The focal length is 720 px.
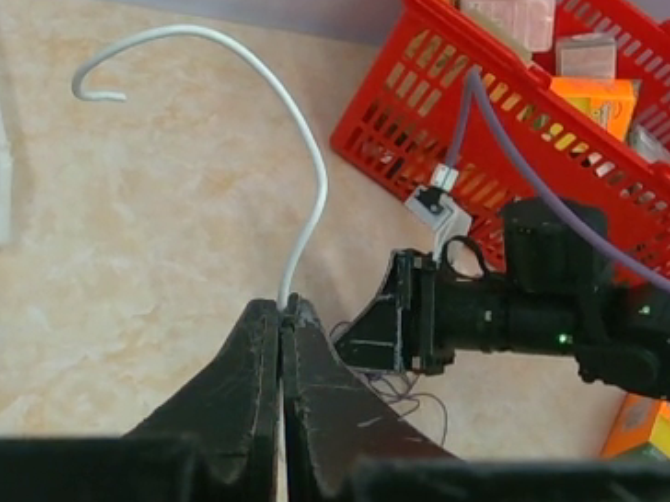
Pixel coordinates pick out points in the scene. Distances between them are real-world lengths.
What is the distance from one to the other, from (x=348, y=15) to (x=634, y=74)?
371mm

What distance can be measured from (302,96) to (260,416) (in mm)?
808

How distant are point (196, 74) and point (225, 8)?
5.10 inches

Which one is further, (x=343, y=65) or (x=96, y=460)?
(x=343, y=65)

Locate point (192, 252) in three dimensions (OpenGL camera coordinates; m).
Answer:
(-0.135, -0.001, -0.669)

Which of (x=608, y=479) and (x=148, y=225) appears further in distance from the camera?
(x=148, y=225)

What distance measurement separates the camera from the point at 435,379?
28.97 inches

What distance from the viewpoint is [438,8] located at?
64.1cm

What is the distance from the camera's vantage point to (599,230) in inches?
20.43

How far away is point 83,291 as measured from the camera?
1.945ft

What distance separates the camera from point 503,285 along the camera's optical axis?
56.7 centimetres

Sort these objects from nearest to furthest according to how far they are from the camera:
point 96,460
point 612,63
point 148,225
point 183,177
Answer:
point 96,460, point 148,225, point 183,177, point 612,63

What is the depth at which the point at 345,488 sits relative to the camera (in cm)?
4.1

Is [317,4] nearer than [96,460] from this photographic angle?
No

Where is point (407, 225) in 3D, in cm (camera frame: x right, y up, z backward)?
(8.2, 3.0, -83.7)

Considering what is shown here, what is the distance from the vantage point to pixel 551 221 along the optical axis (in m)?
0.515

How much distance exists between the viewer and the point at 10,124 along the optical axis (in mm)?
641

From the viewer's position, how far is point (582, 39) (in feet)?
2.952

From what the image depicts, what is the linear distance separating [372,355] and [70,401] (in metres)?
0.242

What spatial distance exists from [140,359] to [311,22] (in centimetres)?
54.4

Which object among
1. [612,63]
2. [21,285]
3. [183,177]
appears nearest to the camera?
[21,285]

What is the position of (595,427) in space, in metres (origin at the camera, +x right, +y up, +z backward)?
(0.279, -0.190, -0.804)
